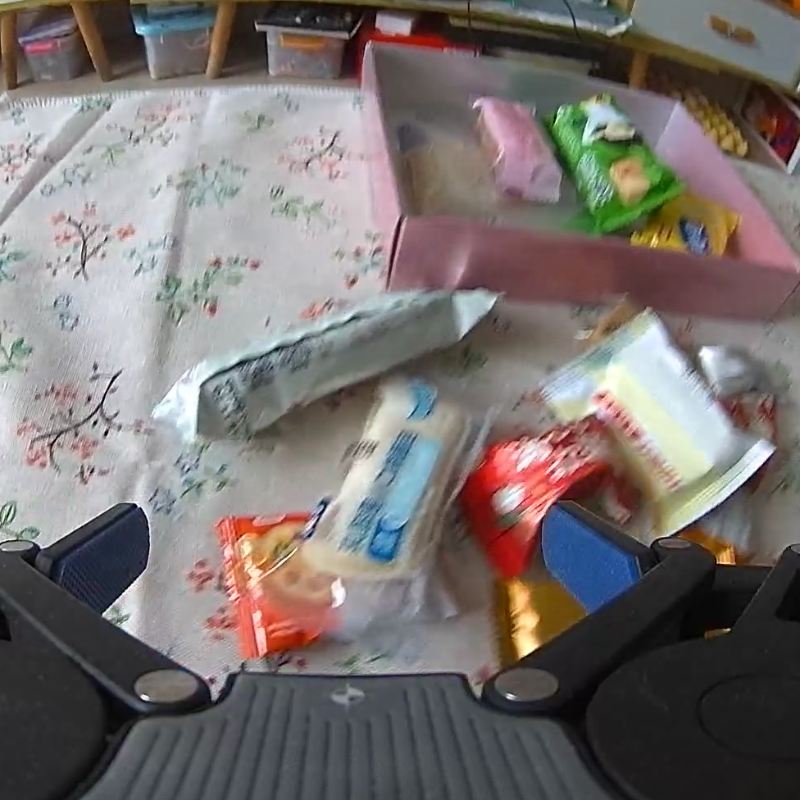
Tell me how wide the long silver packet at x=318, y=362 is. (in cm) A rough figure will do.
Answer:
Just about 3 cm.
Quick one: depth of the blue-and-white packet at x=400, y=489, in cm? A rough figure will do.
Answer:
19 cm or so.
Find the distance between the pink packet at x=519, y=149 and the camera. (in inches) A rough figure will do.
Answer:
It's about 13 in away.
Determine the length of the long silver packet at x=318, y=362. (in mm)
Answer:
Around 148 mm long.
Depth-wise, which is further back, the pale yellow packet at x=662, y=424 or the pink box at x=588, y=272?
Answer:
The pink box is deeper.
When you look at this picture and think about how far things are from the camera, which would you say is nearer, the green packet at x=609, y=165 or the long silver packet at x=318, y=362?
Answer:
That's the long silver packet.
